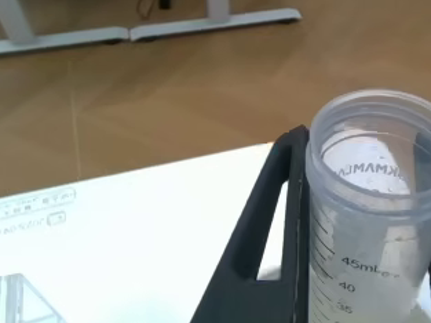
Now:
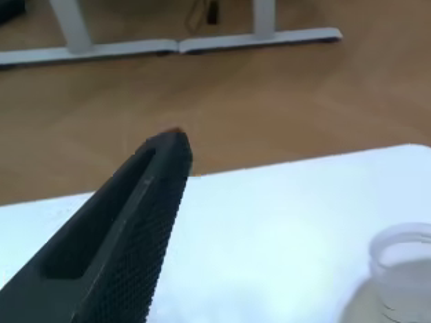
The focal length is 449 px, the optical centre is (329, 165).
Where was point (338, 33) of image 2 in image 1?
[296, 14]
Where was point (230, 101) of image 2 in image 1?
[186, 88]
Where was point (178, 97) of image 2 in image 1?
[131, 87]
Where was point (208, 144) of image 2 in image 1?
[162, 133]
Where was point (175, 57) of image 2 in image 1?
[126, 45]
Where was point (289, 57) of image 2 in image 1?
[246, 40]
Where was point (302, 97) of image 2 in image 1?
[261, 81]
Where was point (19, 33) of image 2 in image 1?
out of view
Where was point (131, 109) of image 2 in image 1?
[81, 102]
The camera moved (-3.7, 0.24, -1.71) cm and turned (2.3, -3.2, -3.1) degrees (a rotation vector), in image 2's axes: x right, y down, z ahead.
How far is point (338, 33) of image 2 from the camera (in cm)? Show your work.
Match in image 1: (296, 14)
Lens distortion: small
With the camera's turn undone = (296, 14) rotated by (-2.3, 3.2, 3.1) degrees = (329, 33)
Disparity in x = 329 - 338 = -9 px, too small to triangulate
Depth ≈ 169.3 cm
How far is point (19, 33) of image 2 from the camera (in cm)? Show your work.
Match in image 1: out of view, so can't triangulate
Depth ≈ 152.5 cm
